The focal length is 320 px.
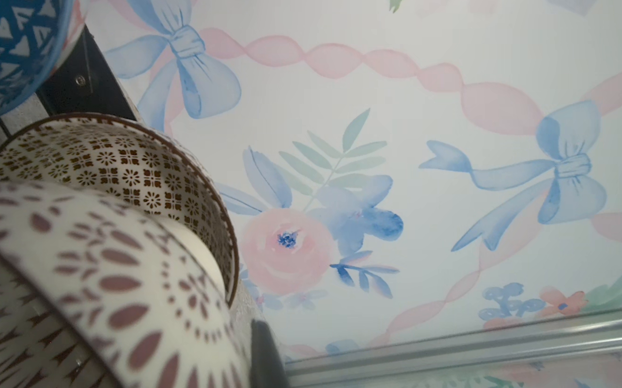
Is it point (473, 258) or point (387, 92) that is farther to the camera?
point (473, 258)

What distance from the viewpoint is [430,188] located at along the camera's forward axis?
1.304ft

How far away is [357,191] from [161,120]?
232 mm

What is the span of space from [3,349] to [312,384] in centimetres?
52.6

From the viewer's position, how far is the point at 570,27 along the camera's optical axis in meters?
0.318

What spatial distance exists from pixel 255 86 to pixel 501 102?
23.6 cm

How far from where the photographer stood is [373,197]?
39.6 centimetres

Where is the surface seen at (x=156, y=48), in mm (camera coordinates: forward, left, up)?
(261, 143, 128)

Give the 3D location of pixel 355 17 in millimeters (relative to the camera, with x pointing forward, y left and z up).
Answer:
(280, -37, 145)

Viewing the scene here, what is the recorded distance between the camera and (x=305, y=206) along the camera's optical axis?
391mm

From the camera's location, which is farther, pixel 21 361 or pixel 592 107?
pixel 592 107

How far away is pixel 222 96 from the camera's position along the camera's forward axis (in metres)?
0.299

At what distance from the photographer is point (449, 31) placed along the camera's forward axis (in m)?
0.302

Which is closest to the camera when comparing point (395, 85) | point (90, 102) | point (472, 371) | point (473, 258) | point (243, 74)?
point (90, 102)

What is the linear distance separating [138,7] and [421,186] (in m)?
0.340

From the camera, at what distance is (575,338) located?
526 millimetres

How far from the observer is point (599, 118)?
37.3 centimetres

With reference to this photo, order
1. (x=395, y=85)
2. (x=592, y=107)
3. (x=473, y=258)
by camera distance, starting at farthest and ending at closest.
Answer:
(x=473, y=258)
(x=592, y=107)
(x=395, y=85)

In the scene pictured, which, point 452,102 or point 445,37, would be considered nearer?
point 445,37

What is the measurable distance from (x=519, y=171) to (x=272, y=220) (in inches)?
10.55

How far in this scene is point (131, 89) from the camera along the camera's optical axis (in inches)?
10.85

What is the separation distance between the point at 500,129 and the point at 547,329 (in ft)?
0.999

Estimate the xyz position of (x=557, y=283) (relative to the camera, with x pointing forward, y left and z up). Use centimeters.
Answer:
(50.1, -29.8, -10.0)
